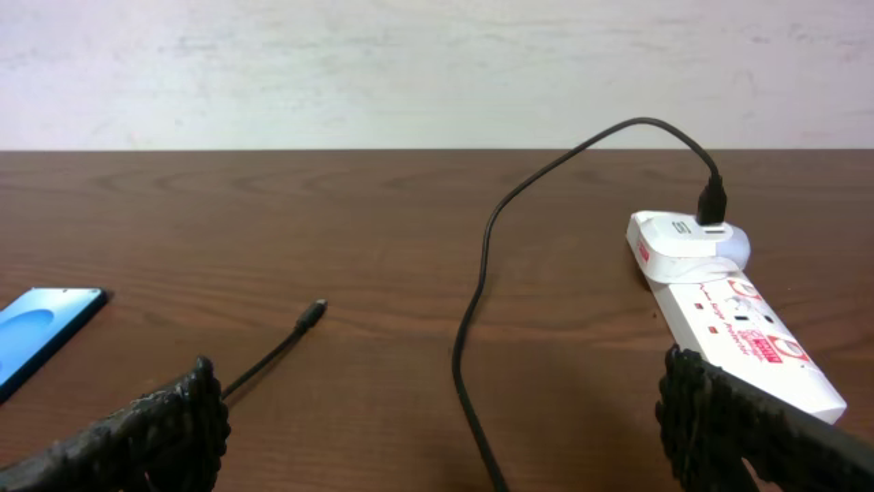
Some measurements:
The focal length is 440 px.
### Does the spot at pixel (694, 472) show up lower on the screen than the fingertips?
Yes

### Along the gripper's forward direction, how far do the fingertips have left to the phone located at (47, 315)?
219 millimetres

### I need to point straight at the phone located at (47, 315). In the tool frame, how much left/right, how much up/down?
Left by 308 millimetres; down by 125 millimetres

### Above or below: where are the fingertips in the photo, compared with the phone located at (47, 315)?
Below

